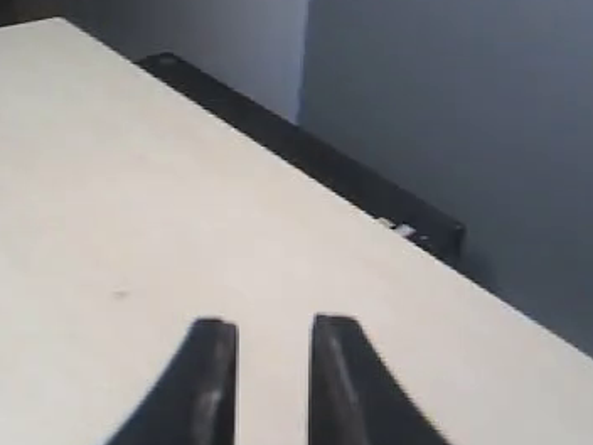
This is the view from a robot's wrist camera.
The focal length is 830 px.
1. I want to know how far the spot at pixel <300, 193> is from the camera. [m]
0.619 m
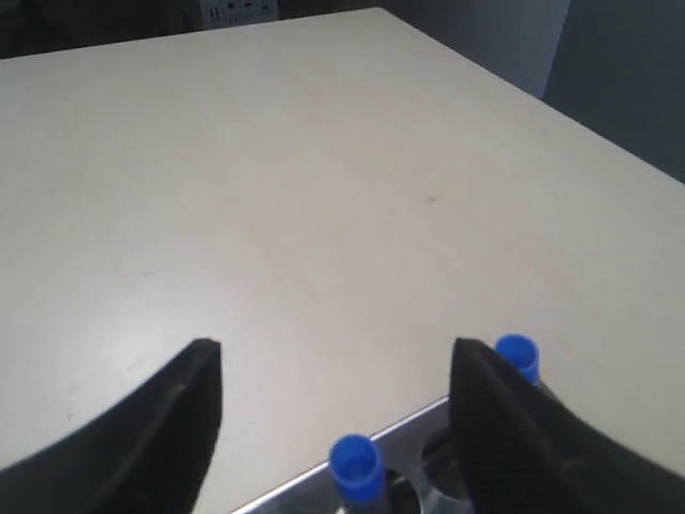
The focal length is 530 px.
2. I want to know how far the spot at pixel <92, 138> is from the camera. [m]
0.446 m
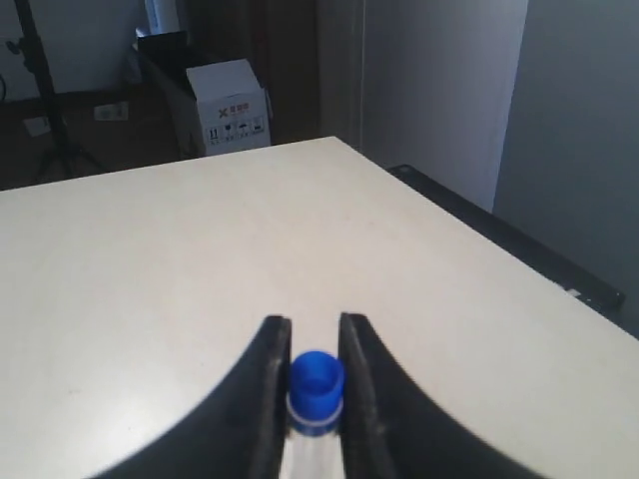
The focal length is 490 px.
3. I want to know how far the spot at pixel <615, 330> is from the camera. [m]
0.389 m
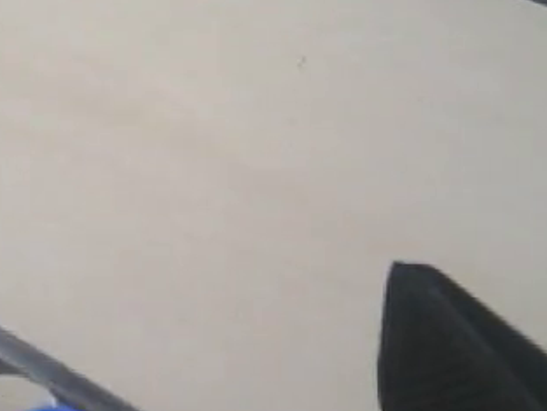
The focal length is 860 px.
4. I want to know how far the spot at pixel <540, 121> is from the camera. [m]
0.340 m
